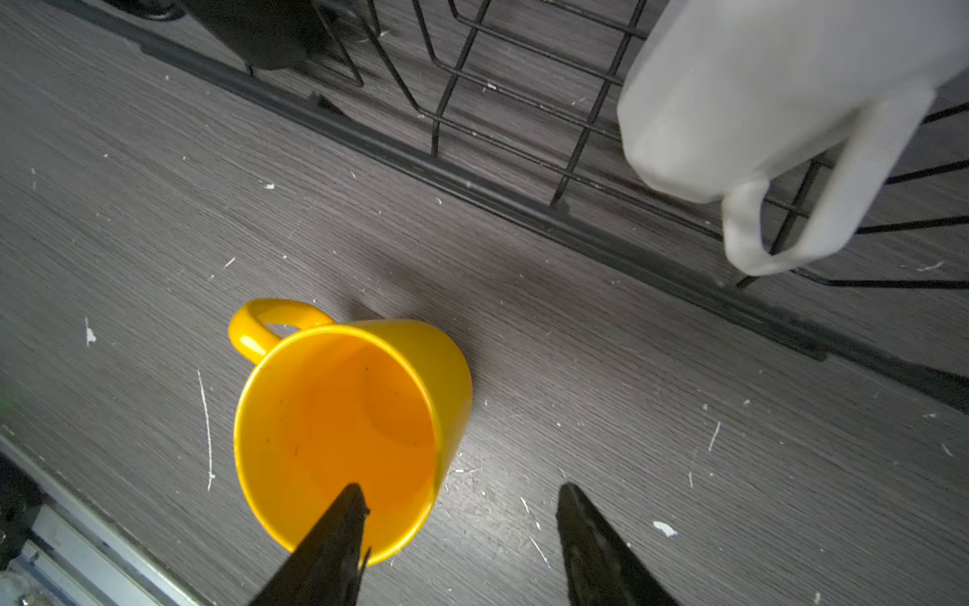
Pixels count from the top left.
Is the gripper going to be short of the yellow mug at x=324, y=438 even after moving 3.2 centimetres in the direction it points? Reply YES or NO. YES.
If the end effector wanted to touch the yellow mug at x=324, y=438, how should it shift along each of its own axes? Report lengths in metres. 0.068 left, then 0.046 down, then 0.064 forward
